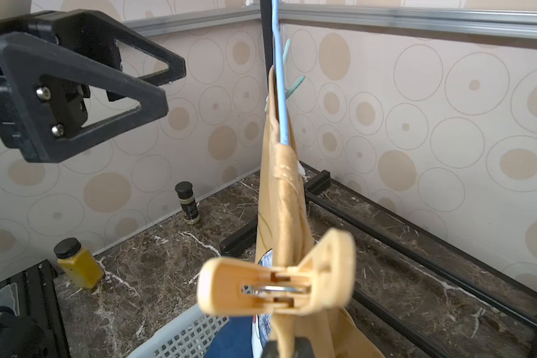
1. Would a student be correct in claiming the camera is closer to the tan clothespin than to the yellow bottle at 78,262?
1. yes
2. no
1. yes
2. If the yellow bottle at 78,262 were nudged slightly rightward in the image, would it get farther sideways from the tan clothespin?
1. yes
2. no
2. no
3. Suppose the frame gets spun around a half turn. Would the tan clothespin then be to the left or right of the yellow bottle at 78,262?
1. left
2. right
1. left
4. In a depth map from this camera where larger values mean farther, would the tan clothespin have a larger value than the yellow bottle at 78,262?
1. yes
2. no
2. no
